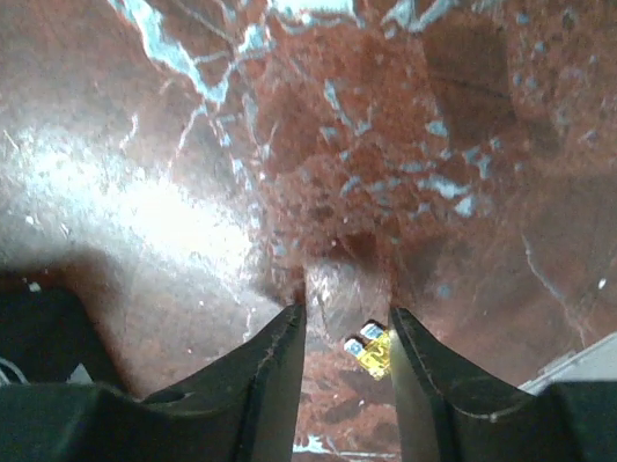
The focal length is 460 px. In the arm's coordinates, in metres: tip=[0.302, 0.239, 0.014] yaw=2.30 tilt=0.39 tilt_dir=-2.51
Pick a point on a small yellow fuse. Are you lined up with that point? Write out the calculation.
Small yellow fuse: pixel (371, 347)
Spot straight below the gripper: (331, 310)
Error right in the image ≈ 0.014 m
Error up in the image ≈ -0.016 m
Image right, in the arm's axes = (cos(yaw), sin(yaw)) = (cos(2.30), sin(2.30)) = (-0.666, 0.746)
Image up, in the arm's axes = (-sin(yaw), cos(yaw)) = (-0.746, -0.666)
Move = error right * image right + error up * image up = 0.014 * (-0.666, 0.746) + (-0.016) * (-0.746, -0.666) = (0.003, 0.021) m
Goal = tip + move = (0.302, 0.239) + (0.003, 0.021) = (0.305, 0.260) m
Length of the move = sqrt(0.003^2 + 0.021^2) = 0.021 m
Lined up (within 0.02 m)? 0.021 >= 0.02, so no
